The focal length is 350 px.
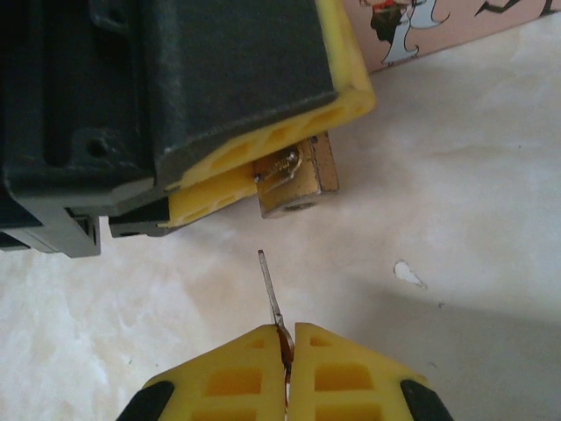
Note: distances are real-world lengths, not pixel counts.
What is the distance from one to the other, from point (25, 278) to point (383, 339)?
0.736 ft

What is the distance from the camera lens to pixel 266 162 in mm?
103

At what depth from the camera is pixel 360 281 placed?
0.388 ft

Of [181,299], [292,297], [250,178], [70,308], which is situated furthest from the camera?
[70,308]

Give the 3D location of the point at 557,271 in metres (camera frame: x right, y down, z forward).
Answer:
(0.076, 0.016, 0.094)

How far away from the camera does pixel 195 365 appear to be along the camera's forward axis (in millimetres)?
70

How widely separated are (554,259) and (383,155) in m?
0.063

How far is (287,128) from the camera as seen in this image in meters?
0.077

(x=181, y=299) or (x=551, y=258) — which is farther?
(x=181, y=299)

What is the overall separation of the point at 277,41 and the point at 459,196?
8.0cm

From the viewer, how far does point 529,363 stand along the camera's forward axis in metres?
0.089

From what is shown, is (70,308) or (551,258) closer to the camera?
(551,258)

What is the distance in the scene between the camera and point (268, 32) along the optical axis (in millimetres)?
69

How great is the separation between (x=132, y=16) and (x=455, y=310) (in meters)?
0.110

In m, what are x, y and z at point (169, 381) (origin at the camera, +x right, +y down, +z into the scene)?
(-0.021, 0.031, 0.064)

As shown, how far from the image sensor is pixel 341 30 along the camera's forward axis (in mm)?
78

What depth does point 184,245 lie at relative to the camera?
6.45 inches

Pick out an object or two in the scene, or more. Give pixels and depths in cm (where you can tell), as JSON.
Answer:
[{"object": "key", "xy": [267, 279]}, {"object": "pink tin box", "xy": [438, 25], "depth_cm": 12.9}]
